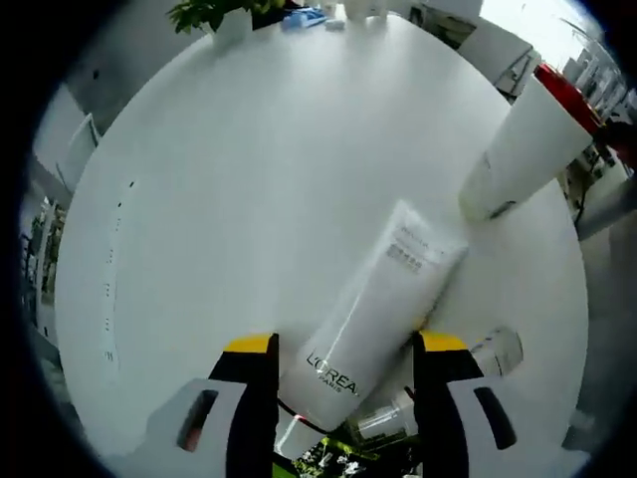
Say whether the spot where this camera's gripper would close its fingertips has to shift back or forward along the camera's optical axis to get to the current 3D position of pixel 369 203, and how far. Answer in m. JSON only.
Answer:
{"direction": "forward", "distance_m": 0.026}

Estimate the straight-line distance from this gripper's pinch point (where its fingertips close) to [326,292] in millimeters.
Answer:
22

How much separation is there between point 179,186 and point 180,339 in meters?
0.145

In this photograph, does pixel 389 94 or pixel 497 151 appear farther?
pixel 389 94

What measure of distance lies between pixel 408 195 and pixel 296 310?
115 mm

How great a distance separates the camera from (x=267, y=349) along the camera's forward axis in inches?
3.35

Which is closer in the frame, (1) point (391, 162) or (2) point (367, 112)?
(1) point (391, 162)

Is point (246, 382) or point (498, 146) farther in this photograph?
point (498, 146)

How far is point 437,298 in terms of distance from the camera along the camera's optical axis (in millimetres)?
129

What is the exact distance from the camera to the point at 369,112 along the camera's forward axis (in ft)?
0.609

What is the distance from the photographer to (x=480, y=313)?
0.404 feet

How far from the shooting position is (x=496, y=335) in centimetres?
11.7

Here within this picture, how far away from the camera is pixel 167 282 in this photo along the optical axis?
13.2 cm

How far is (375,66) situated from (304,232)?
0.283 meters

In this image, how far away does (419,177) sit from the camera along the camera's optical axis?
15.8 cm

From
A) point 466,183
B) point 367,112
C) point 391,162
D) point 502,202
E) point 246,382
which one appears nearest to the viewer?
point 246,382

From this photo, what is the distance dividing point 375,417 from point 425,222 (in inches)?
5.58

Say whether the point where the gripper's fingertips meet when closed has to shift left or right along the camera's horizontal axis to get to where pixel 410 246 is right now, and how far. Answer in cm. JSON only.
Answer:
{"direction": "right", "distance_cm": 4.8}

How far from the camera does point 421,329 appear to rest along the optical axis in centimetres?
12.2

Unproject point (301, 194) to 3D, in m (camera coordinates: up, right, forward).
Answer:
(0.038, -0.029, 0.154)

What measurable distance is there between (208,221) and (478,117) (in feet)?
1.072

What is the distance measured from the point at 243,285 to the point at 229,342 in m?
0.042

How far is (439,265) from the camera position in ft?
0.397

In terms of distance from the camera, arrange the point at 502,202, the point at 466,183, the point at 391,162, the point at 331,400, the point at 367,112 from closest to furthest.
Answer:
the point at 331,400, the point at 502,202, the point at 466,183, the point at 391,162, the point at 367,112

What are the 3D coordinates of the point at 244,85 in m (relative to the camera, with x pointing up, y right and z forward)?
(0.235, -0.141, 0.220)

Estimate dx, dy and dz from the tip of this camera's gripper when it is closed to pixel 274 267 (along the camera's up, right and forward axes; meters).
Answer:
(0.035, -0.041, 0.012)

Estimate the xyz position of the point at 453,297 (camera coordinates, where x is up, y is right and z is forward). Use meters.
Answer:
(-0.036, 0.079, 0.128)
